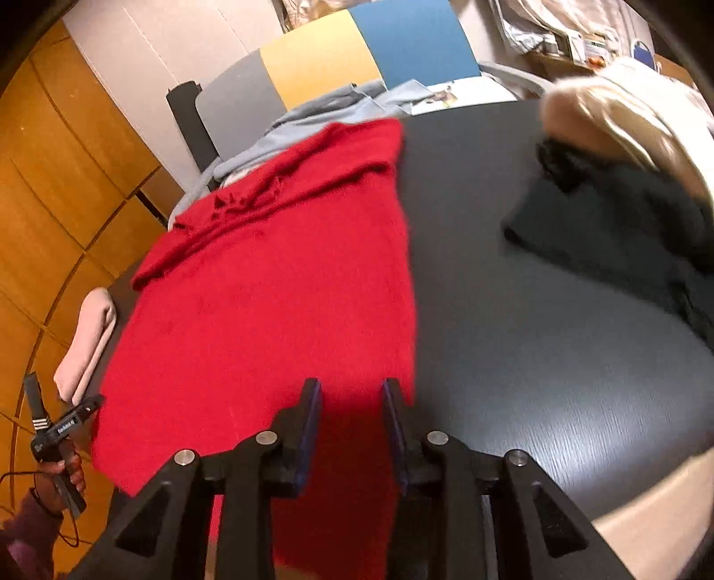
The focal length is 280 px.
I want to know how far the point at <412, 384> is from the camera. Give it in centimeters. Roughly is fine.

15 cm

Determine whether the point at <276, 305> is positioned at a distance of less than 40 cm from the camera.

yes

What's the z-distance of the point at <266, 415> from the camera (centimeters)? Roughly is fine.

16 cm

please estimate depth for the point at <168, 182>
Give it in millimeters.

1215 mm

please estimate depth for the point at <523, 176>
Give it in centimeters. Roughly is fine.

22 cm

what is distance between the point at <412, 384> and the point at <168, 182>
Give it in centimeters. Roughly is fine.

172 cm

